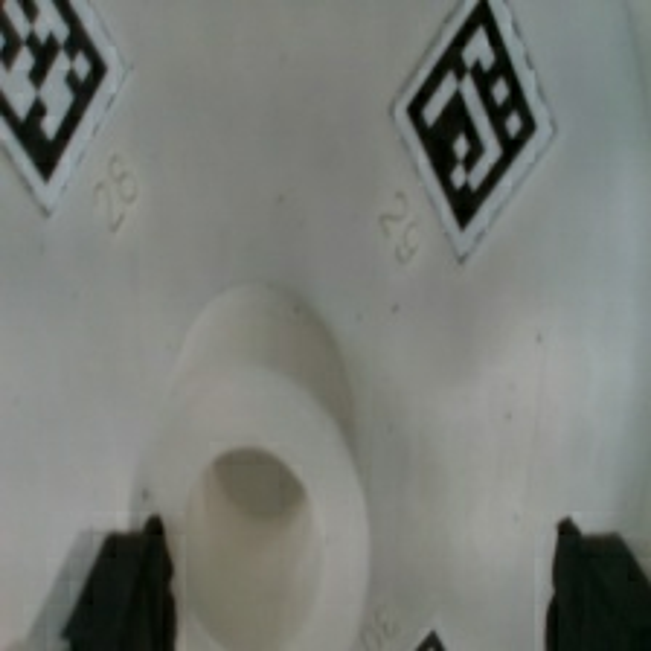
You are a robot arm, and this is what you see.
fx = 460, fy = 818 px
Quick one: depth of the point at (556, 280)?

around 103 millimetres

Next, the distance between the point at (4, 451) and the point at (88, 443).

around 20 millimetres

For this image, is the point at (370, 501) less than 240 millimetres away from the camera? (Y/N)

Y

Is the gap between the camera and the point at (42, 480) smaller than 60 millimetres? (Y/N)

N

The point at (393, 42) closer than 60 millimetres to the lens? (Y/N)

N

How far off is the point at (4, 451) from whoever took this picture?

around 104 millimetres

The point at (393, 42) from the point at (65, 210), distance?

around 71 millimetres

